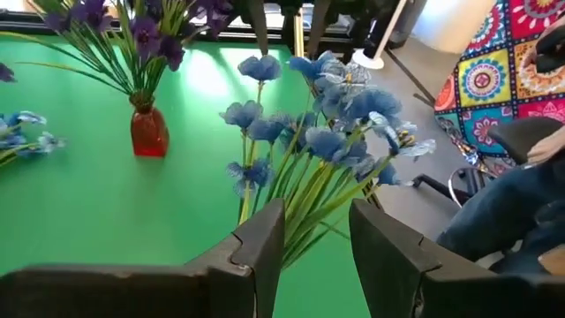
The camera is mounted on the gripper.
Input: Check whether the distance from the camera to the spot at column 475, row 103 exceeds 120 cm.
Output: Yes
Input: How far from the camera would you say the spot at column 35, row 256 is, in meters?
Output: 0.359
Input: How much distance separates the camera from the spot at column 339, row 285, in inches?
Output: 16.3
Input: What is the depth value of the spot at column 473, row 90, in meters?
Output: 1.814
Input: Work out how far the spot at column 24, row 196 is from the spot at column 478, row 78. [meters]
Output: 2.173
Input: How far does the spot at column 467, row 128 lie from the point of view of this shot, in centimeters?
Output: 189.7
